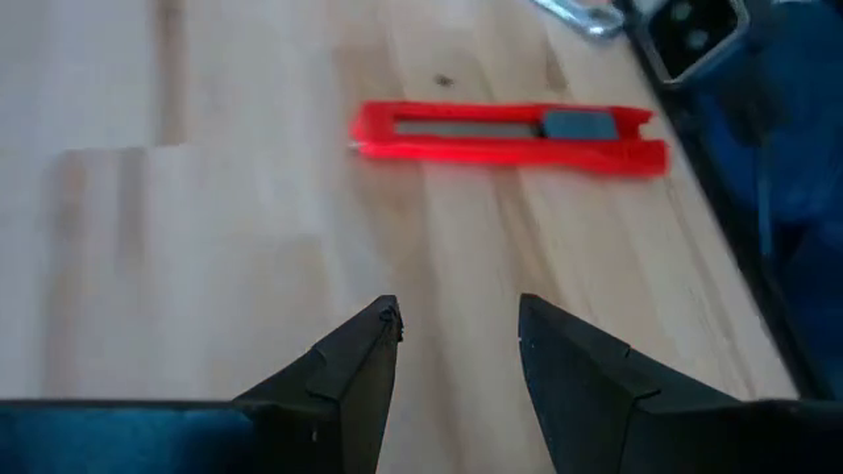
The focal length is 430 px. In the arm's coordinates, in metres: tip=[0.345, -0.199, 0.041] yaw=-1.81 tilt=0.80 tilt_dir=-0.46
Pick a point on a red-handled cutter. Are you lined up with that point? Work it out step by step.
Red-handled cutter: at (581, 137)
Spot straight below the gripper: (423, 348)
Offset right in the picture ≈ 0.066 m
Offset up in the picture ≈ 0.090 m
Picture right, in the arm's axes = (cos(yaw), sin(yaw)) = (cos(-1.81), sin(-1.81)) = (-0.237, -0.972)
Picture up, in the arm's axes = (-sin(yaw), cos(yaw)) = (0.972, -0.237)
Move = offset right × picture right + offset up × picture up = 0.066 × (-0.237, -0.972) + 0.090 × (0.972, -0.237) = (0.072, -0.085) m
Target = tip + move = (0.345, -0.199) + (0.072, -0.085) = (0.417, -0.284) m
Length of the move = √(0.072² + (-0.085)²) = 0.111 m
Lined up (within 0.02 m)? 0.111 ≥ 0.02, so no
